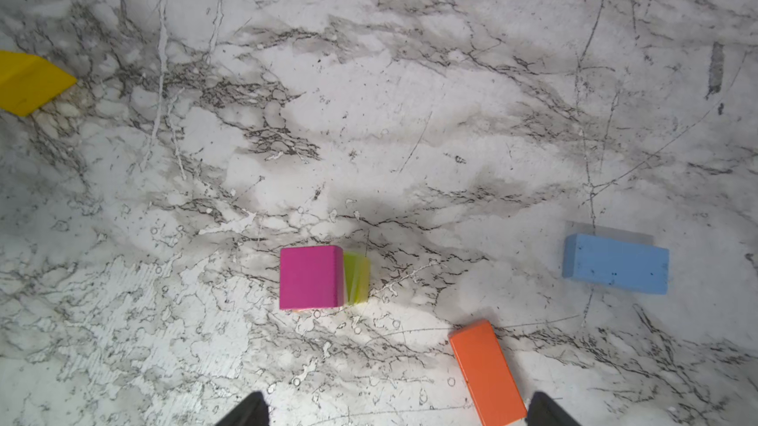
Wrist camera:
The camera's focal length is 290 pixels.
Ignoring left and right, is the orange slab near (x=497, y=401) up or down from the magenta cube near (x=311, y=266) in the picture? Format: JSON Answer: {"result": "down"}
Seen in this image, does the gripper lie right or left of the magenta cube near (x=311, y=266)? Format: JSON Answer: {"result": "right"}
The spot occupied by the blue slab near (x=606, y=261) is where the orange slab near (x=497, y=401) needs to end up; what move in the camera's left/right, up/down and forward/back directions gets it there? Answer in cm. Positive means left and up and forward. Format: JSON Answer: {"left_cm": -7.6, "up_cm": 8.4, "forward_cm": 0.8}
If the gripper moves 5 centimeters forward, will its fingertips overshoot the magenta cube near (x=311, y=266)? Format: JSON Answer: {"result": false}
